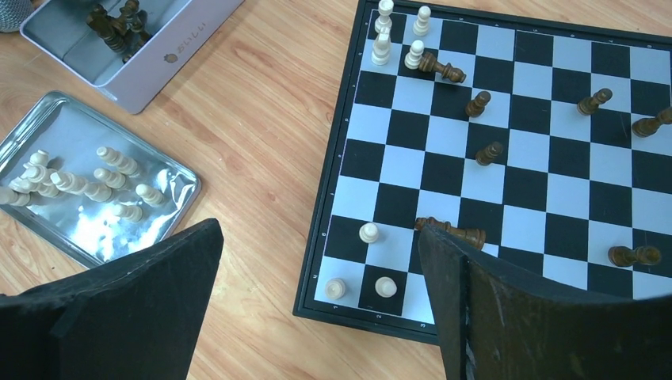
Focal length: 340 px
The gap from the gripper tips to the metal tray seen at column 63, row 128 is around 335 millimeters.
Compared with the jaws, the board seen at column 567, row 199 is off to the right.
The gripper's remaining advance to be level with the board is 97 millimeters.
